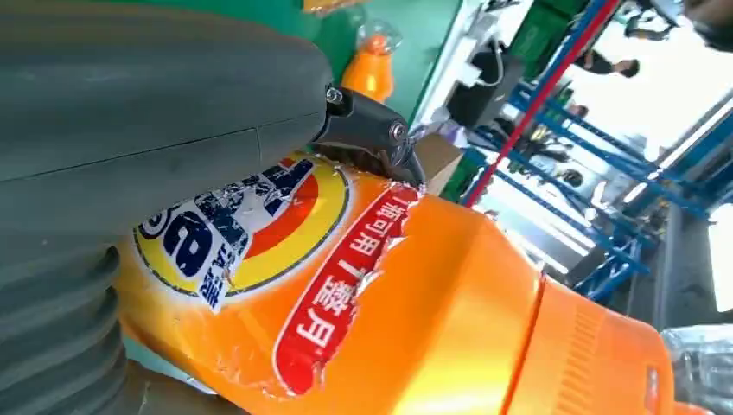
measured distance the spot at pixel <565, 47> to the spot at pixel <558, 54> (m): 0.07
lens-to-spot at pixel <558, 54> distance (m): 2.06
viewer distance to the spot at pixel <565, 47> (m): 2.00
